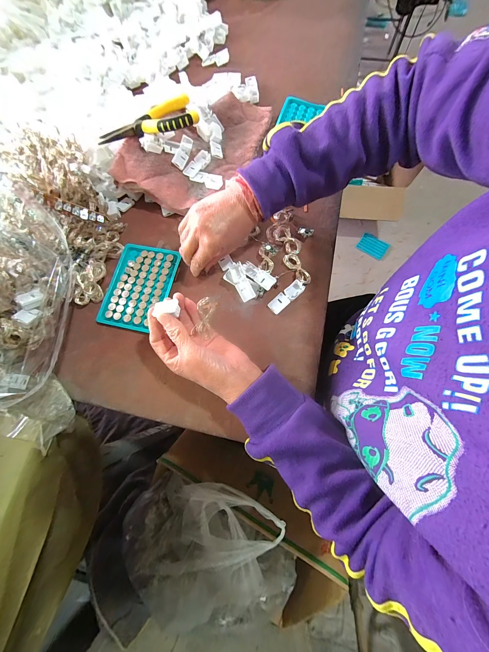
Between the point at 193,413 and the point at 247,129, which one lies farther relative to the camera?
the point at 247,129

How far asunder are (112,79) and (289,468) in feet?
2.368

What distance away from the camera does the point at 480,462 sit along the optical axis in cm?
14.5

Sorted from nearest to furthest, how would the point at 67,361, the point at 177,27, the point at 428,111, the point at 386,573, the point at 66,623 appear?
the point at 386,573 → the point at 428,111 → the point at 67,361 → the point at 177,27 → the point at 66,623

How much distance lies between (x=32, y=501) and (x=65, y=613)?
957 mm

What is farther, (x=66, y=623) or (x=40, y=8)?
(x=66, y=623)

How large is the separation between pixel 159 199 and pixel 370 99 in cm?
29.7

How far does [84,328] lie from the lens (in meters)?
0.368

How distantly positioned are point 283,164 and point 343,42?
0.468 metres

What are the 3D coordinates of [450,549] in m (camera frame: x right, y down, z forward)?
(0.122, 0.132, 0.145)

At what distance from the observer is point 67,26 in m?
0.512

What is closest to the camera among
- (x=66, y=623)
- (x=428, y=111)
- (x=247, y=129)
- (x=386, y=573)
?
(x=386, y=573)

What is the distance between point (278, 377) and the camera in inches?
10.93

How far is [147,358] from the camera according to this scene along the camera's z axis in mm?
344

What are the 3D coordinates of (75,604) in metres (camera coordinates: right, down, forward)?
(-0.572, 0.942, 0.829)

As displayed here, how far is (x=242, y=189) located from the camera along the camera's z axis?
0.941 ft

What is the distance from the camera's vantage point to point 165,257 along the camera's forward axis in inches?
14.70

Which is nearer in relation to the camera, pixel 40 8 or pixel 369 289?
pixel 40 8

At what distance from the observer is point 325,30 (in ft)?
1.673

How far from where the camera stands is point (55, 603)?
0.407m

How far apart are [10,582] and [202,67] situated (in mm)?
868

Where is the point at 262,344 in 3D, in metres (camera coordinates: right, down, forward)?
(0.025, 0.026, 0.336)

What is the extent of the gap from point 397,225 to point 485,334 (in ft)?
4.075
